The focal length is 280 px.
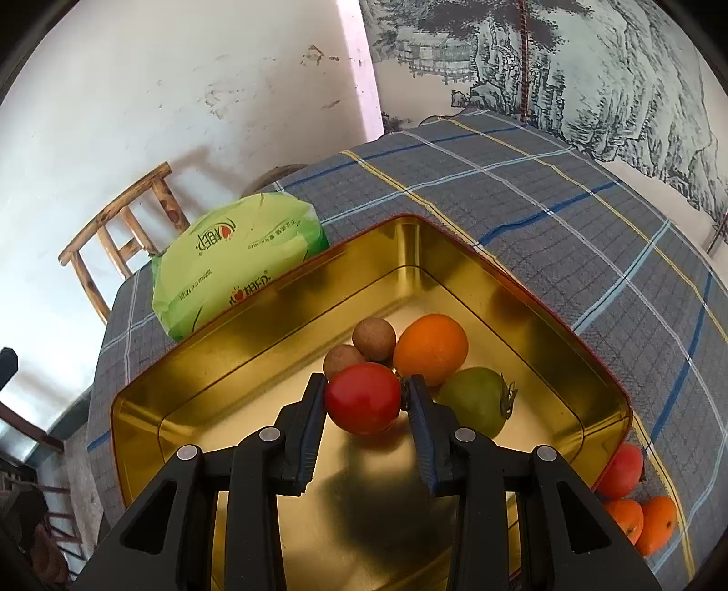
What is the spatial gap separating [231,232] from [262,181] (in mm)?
730

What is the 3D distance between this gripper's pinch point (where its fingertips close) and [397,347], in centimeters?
2.7

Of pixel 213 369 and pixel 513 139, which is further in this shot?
pixel 513 139

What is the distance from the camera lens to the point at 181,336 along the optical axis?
15.4 cm

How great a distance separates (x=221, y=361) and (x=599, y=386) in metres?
0.211

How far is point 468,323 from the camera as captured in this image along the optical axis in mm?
171

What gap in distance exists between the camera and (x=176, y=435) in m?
0.150

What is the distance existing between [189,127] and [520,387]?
901 millimetres

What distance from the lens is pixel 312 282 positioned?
0.163 meters

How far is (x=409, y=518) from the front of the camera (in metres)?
0.111

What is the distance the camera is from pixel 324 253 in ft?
0.507

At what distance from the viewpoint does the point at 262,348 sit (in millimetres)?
175

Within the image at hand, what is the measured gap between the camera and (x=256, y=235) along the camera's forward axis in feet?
0.603

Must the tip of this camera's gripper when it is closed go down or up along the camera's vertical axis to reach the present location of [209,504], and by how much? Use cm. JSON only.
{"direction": "down", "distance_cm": 2.1}

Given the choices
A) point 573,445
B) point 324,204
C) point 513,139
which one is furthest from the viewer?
point 513,139

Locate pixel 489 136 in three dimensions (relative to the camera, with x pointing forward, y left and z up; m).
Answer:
(0.355, -0.199, 0.275)

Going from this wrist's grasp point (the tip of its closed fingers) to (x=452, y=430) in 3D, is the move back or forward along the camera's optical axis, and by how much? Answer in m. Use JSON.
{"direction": "back", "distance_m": 0.047}

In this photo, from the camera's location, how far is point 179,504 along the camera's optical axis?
0.043 m

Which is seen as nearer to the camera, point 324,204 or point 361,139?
point 324,204

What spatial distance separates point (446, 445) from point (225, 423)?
0.143 meters

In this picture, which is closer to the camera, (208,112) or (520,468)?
(520,468)

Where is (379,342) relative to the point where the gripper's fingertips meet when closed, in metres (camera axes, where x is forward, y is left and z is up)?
(0.022, -0.007, 0.018)

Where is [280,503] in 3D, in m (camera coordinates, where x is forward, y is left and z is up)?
(0.122, 0.047, -0.108)

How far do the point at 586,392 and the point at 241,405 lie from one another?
0.656 ft

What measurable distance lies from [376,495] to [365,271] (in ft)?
0.446

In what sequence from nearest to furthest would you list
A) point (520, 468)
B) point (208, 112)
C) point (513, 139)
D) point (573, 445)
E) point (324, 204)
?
point (520, 468)
point (573, 445)
point (324, 204)
point (513, 139)
point (208, 112)

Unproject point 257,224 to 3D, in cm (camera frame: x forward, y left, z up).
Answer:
(18.4, 7.7, 6.0)
